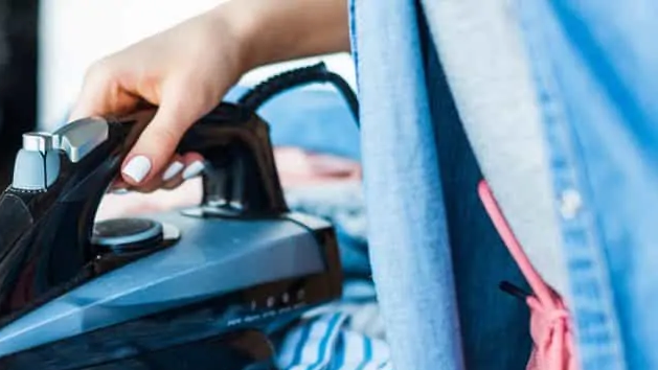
**What distance separates the steam iron seen at [115, 288] from the iron control button seen at [127, 233]? (in cm)**
5.4 cm

**distance from camera to the iron control button seen at [127, 233]? (in cm)**
The camera is 98.4 cm from the iron control button seen at [127, 233].

